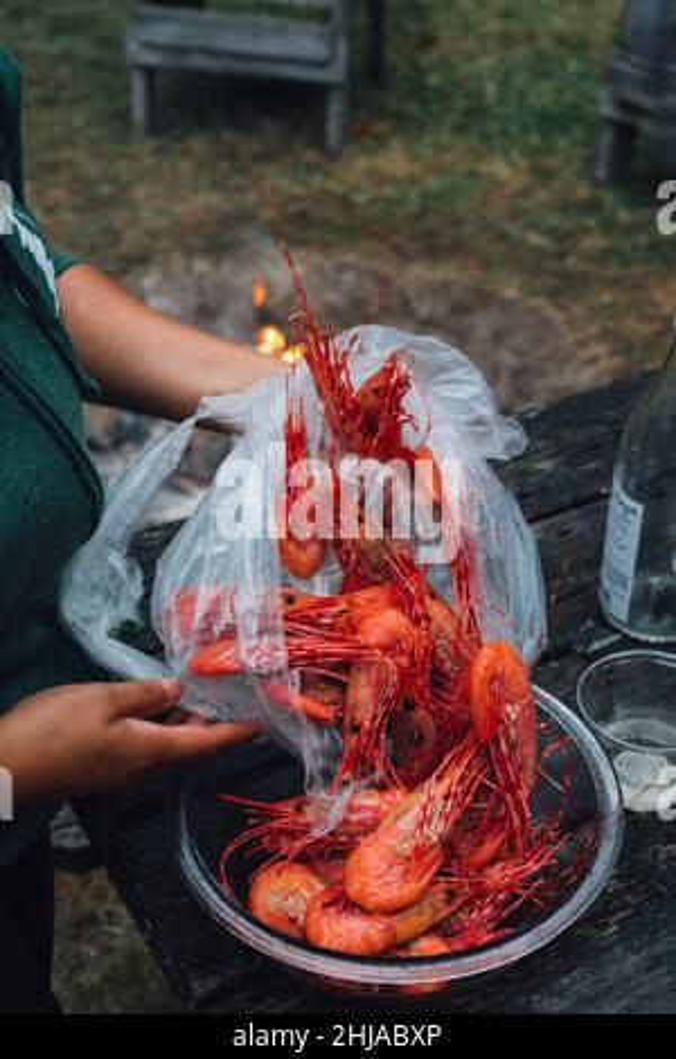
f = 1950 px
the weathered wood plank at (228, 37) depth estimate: 4.79 meters.
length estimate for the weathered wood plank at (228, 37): 0.50 meters.
